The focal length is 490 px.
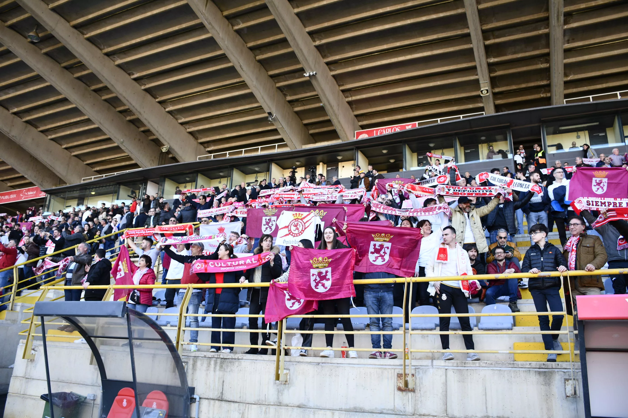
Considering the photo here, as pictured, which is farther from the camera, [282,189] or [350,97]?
[350,97]

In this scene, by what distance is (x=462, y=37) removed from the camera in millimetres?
22094

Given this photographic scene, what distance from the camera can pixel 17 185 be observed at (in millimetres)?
40625

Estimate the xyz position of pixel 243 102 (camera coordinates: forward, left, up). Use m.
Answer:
(27.38, 3.97, 5.99)

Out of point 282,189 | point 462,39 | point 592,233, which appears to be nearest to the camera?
point 592,233

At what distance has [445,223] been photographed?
10711 mm

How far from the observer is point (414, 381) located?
589 centimetres

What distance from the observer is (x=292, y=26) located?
2138 centimetres

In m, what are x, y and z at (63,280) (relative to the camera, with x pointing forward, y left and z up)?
(12.71, 6.51, -1.87)

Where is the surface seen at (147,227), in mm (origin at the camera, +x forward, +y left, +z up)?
(16172, 5511, -615)

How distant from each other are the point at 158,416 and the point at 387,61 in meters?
20.9

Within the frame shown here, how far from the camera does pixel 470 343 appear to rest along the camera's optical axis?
20.7 ft

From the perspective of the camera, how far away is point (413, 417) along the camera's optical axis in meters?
5.75

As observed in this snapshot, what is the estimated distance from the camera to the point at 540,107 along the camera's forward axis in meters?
19.6

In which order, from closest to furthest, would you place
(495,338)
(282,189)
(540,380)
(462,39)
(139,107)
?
(540,380), (495,338), (282,189), (462,39), (139,107)

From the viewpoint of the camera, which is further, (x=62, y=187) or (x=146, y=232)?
(x=62, y=187)

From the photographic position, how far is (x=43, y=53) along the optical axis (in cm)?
2623

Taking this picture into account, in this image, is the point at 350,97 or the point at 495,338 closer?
the point at 495,338

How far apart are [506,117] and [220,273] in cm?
1588

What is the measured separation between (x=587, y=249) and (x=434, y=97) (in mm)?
19662

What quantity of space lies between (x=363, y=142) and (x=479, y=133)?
5.07m

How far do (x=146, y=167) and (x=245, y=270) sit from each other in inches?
911

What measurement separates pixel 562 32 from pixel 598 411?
1894 cm
